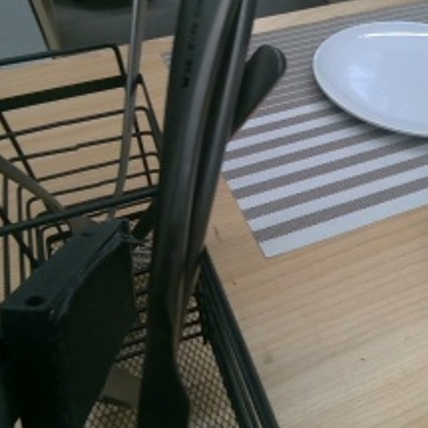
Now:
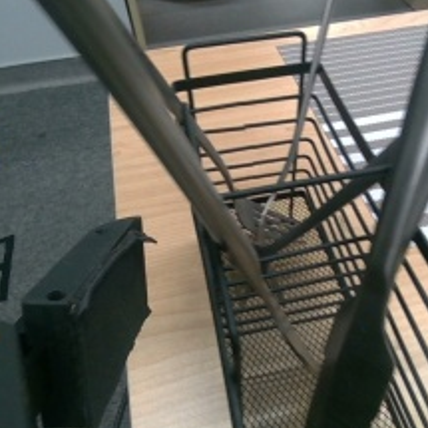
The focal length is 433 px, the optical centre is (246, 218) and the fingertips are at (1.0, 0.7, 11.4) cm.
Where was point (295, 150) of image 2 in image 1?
[123, 170]
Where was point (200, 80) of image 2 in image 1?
[10, 101]
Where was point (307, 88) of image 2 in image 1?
[127, 102]
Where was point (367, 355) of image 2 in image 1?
[164, 398]
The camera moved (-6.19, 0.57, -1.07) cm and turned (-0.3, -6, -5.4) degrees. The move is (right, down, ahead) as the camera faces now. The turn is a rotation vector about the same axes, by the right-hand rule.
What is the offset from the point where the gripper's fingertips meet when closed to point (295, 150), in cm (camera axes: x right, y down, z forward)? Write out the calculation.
Match in image 1: (123, 170)
Lens distortion: small
With the camera's turn undone = (123, 170) rotated by (0.3, 6, 5.4) degrees = (176, 160)
Parallax in x = 176 - 295 = -119 px
Pixels from centre = 176 - 246 = -70 px
Depth = (focal length × move right - pixels from centre × move ahead) / parallax = (433 × (-6.19) - (-70) × (-1.07)) / (-119) = (-2680.27 - 74.9) / (-119) = -2755.17 / (-119) = 23.2 cm
Right of the camera = (x - centre x) × depth / focal length = (295 - 246) × 23.2 / 433 = 2.6 cm
Down from the camera = (y - centre y) × depth / focal length = (150 - 218) × 23.2 / 433 = -3.6 cm
Offset = (right, down, depth) - fingertips = (2.6, -3.6, 23.2) - (1.0, 0.7, 11.4) = (1.6, -4.3, 11.8) cm
Between the fingers? no
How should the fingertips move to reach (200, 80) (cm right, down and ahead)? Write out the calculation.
Match in image 1: (10, 101)
Lens distortion: small
With the camera's turn undone = (10, 101) rotated by (0.3, 6, 5.4) degrees = (77, 86)
Parallax in x = 77 - 200 = -123 px
Pixels from centre = 77 - 246 = -169 px
Depth = (focal length × move right - pixels from centre × move ahead) / parallax = (433 × (-6.19) - (-169) × (-1.07)) / (-123) = (-2680.27 - 180.83) / (-123) = -2861.1 / (-123) = 23.3 cm
Right of the camera = (x - centre x) × depth / focal length = (200 - 246) × 23.3 / 433 = -2.5 cm
Down from the camera = (y - centre y) × depth / focal length = (80 - 218) × 23.3 / 433 = -7.4 cm
Offset = (right, down, depth) - fingertips = (-2.5, -7.4, 23.3) - (1.0, 0.7, 11.4) = (-3.5, -8.1, 11.9) cm
Between the fingers? no
